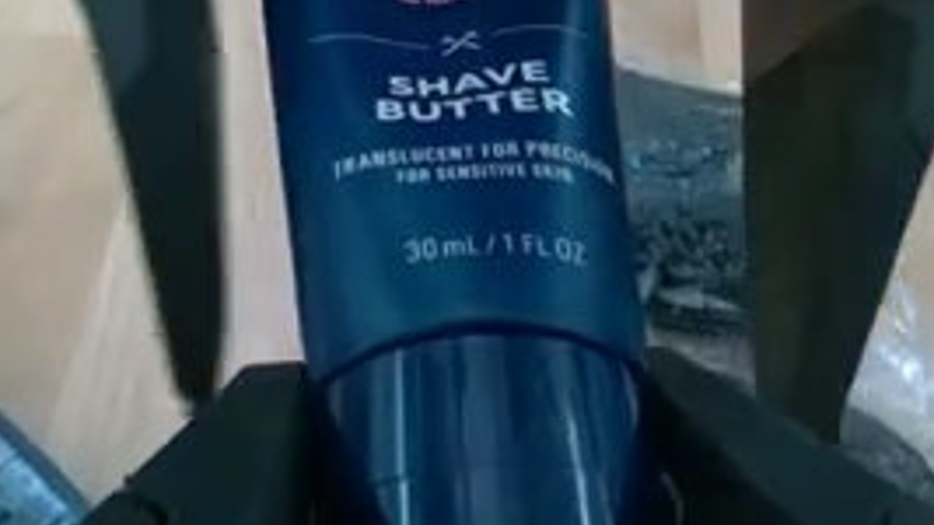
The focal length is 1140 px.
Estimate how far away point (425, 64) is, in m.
0.103
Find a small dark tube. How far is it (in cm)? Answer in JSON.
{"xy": [491, 491], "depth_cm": 8.4}
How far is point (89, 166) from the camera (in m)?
0.265
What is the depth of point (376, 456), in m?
0.087
